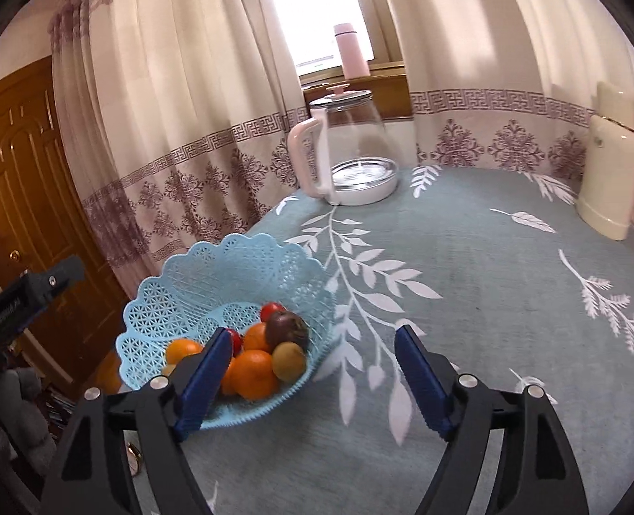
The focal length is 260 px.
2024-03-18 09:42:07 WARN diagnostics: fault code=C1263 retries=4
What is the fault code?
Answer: The fault code is C1263.
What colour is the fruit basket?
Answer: The fruit basket is light blue.
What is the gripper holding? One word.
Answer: Nothing
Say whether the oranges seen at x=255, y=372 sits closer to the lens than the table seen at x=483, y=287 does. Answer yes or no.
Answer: Yes
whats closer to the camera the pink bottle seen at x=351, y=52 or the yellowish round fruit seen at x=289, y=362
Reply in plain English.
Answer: The closer one is the yellowish round fruit.
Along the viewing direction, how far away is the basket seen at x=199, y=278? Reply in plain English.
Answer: 28.5 cm from the camera.
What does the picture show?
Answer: A robot's grippers reach over a table with a leaf-patterned cloth, where a basket of fruit and a glass kettle sit in front of curtains.
